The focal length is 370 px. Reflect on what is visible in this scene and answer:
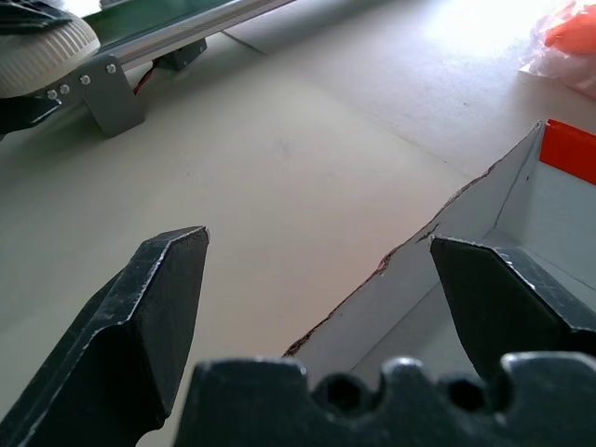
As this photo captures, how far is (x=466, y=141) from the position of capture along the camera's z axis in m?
0.27

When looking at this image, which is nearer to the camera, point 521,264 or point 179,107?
point 521,264

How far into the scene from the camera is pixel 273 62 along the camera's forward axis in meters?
0.38

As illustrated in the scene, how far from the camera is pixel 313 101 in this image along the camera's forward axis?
1.057ft

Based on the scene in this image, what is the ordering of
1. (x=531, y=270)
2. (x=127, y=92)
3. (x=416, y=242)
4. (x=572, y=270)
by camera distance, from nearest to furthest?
(x=531, y=270) → (x=416, y=242) → (x=572, y=270) → (x=127, y=92)

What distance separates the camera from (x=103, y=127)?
0.31 m

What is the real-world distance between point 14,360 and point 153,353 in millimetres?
172

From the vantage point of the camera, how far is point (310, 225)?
0.741 feet

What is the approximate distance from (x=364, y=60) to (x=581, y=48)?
0.17 metres

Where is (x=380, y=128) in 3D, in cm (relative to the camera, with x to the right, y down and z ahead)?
(6.7, -7.2, 28.7)

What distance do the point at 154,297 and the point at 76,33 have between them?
0.797 ft

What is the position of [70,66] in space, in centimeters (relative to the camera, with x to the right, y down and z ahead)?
(-14.5, -10.0, 23.5)

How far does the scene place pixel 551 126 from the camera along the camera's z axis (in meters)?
0.18

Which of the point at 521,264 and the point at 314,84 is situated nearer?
the point at 521,264

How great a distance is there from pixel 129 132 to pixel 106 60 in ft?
0.19

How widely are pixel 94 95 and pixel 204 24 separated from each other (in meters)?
0.11

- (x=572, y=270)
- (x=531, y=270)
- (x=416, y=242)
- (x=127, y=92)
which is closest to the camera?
(x=531, y=270)

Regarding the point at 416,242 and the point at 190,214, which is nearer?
the point at 416,242

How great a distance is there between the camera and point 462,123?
282 millimetres

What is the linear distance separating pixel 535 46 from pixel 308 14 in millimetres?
248

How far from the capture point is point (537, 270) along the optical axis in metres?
0.07

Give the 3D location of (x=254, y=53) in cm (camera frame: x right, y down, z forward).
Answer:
(-4.3, -17.9, 39.1)

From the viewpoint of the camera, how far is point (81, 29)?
9.25 inches
